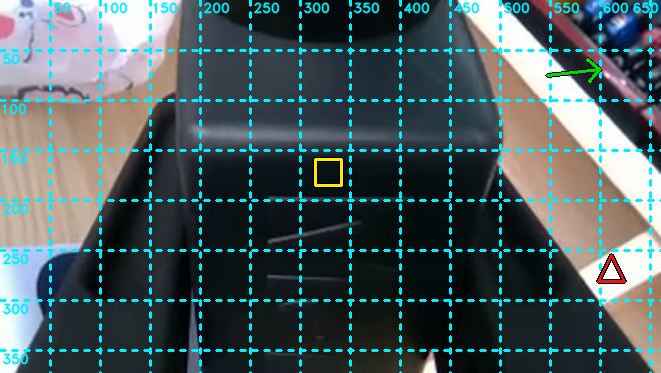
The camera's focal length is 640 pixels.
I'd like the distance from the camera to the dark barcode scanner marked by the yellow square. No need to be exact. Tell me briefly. I'd say 0.07 m.
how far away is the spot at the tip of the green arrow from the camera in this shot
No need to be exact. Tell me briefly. 1.89 m from the camera.
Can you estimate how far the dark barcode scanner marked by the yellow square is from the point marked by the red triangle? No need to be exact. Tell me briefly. I get 0.31 m.
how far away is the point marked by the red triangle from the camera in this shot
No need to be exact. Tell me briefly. Depth: 0.34 m.
